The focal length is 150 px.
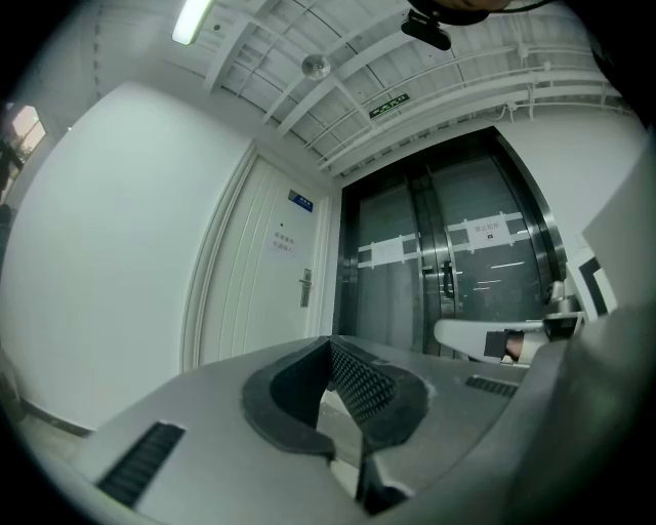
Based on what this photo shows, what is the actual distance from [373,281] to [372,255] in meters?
0.28

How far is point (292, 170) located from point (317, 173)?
0.38 meters

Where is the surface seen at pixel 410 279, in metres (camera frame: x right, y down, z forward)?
(0.712, 0.164, 1.247)

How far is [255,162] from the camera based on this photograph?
1179 millimetres

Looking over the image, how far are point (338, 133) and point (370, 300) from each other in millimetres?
1894

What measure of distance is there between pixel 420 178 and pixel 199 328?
2244 millimetres

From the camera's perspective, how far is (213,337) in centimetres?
79.2

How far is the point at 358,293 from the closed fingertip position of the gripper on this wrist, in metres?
1.53

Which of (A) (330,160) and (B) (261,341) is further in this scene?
(A) (330,160)

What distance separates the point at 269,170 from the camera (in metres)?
1.27

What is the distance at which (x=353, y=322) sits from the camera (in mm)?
1506

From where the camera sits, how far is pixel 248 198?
1111mm

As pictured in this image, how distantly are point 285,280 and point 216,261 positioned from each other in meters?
0.55

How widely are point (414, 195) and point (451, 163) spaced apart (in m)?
0.53

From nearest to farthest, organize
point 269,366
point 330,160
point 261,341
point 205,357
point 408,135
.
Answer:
point 269,366 → point 205,357 → point 261,341 → point 408,135 → point 330,160

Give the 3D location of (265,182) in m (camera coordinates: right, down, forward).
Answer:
(-0.559, -0.705, 1.243)

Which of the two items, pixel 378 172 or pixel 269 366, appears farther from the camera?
pixel 378 172

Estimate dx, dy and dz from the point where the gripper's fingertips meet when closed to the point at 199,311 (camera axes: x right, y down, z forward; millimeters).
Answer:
(-780, 250, 633)

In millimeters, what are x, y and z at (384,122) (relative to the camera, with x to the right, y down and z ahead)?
(558, -1370, 1179)

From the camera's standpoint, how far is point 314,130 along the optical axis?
148.9 cm

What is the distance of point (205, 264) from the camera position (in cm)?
81.1

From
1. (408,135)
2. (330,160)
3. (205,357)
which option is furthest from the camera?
(330,160)

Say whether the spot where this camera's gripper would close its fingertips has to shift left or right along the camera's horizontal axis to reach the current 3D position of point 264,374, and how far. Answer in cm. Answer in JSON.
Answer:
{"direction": "left", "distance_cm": 3.7}

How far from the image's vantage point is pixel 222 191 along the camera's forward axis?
91.6 centimetres

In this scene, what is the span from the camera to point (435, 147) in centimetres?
124.8

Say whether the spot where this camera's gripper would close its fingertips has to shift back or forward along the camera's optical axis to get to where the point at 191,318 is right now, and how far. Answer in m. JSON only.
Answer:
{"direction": "forward", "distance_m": 0.578}
